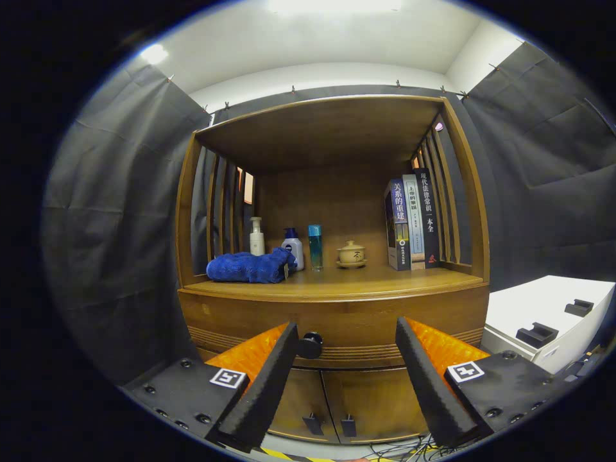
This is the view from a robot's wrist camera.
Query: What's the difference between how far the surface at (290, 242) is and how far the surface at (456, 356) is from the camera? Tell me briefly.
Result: Something like 576 millimetres.
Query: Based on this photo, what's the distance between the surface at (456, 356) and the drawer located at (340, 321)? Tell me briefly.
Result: Around 216 millimetres.
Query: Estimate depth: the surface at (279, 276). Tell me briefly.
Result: The surface at (279, 276) sits about 430 millimetres away.
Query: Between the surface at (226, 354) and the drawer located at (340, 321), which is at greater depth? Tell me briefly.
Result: Farther: the drawer located at (340, 321)
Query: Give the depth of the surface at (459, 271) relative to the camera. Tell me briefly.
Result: 308 millimetres or so.
